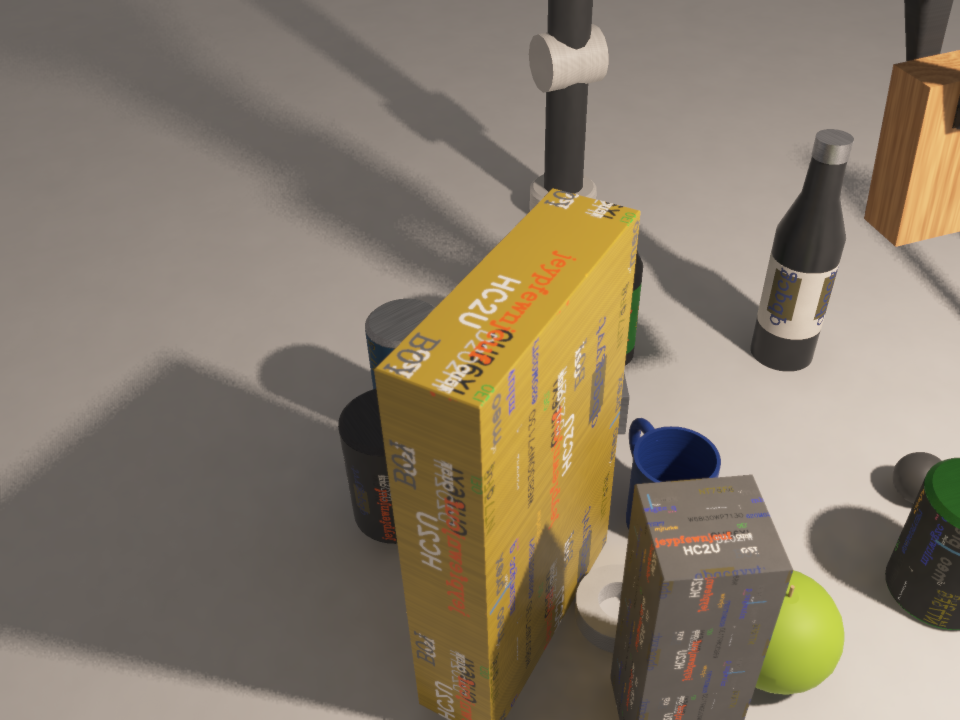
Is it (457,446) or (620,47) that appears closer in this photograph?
(457,446)

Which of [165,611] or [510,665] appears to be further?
[165,611]

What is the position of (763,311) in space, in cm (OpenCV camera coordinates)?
(26.8, -4.6, 85.4)

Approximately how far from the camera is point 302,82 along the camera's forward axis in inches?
55.96

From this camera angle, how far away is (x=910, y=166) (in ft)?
1.798

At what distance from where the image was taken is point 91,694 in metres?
0.633

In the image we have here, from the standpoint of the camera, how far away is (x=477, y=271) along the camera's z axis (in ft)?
1.577

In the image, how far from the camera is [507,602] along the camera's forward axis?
0.531 m

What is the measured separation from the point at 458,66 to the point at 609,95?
26.0 centimetres

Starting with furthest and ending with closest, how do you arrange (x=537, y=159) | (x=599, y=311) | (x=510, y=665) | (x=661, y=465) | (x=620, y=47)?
(x=620, y=47) > (x=537, y=159) > (x=661, y=465) > (x=510, y=665) > (x=599, y=311)

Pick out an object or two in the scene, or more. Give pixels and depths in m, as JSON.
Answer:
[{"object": "bottle", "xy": [804, 261], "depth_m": 0.792}]

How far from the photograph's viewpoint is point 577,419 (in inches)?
21.33

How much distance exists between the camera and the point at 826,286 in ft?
2.664

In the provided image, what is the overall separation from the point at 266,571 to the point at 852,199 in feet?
2.718

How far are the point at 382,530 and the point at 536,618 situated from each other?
0.538 ft

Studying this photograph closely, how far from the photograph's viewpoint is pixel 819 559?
0.705m

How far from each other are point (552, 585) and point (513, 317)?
0.240 m

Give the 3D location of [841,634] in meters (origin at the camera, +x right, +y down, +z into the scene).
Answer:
(0.236, 0.180, 0.591)
